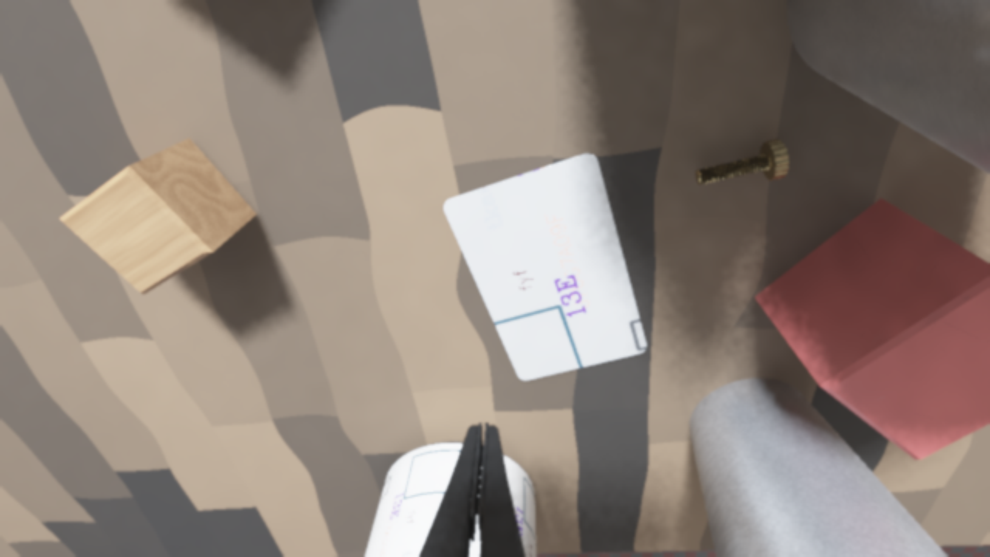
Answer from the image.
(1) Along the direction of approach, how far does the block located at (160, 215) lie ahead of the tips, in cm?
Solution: ~4.4cm.
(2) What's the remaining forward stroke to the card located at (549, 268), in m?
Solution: ~0.074m.
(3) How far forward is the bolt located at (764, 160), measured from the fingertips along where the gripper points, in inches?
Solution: ~2.6in.
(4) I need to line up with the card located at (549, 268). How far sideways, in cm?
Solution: Right by 1.9cm.
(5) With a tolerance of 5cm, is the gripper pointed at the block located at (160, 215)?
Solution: No.
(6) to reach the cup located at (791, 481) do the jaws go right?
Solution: Yes.
